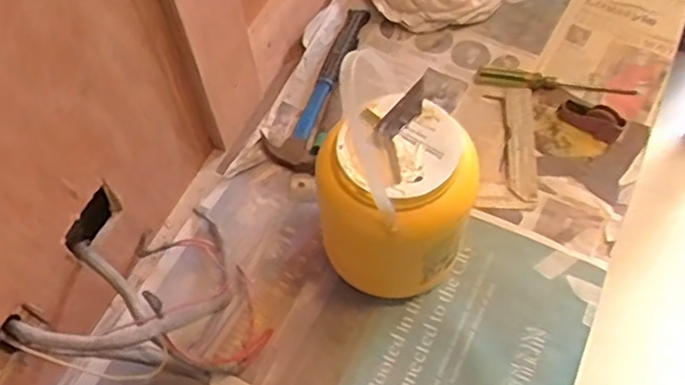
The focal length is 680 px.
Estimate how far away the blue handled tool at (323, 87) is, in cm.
92.8
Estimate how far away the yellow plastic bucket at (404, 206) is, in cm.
66.9
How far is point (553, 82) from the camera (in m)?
0.873
